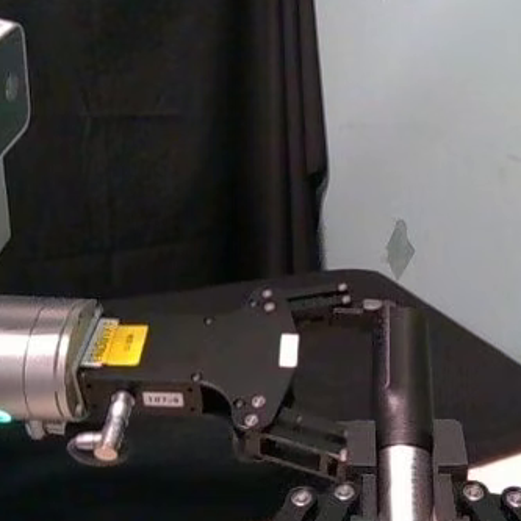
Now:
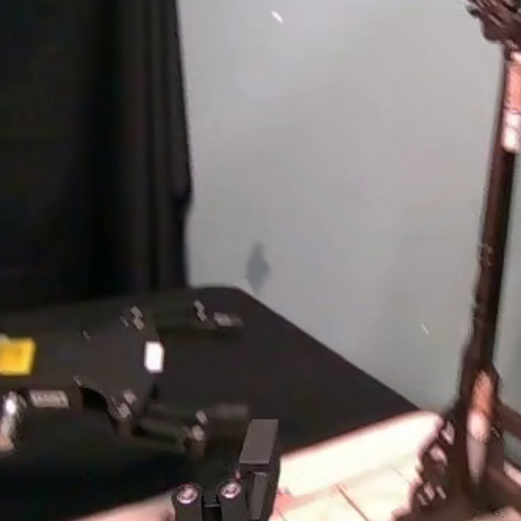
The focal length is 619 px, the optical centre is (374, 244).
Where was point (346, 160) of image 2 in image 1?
[507, 118]
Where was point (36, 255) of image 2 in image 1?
[173, 237]
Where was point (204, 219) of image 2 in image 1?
[339, 199]
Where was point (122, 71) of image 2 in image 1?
[255, 42]
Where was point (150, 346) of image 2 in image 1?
[286, 339]
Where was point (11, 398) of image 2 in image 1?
[120, 395]
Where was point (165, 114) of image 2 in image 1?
[298, 87]
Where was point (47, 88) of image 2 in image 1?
[182, 63]
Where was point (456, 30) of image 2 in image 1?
out of view
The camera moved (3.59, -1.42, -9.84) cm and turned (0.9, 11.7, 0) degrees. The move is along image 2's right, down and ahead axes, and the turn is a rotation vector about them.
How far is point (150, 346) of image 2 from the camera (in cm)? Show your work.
In image 1: (286, 339)
Lens distortion: small
Without the rotation = (286, 339) rotated by (-0.9, -11.7, 0) degrees = (151, 354)
Disparity in y = 354 - 346 = 8 px, too small to triangulate
Depth ≈ 38.5 cm
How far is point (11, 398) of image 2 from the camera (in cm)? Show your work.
In image 1: (120, 395)
Lens distortion: small
Without the rotation = (120, 395) rotated by (-0.9, -11.7, 0) degrees = (-45, 424)
Disparity in x = -45 - 11 = -56 px
Pixels from centre = -45 - 374 = -419 px
Depth = (focal length · move right - pixels from centre · move ahead) / disparity = (619 · 3.59 - (-419) · (-9.84)) / (-56) = (2222.21 - 4122.96) / (-56) = -1900.75 / (-56) = 33.9 cm
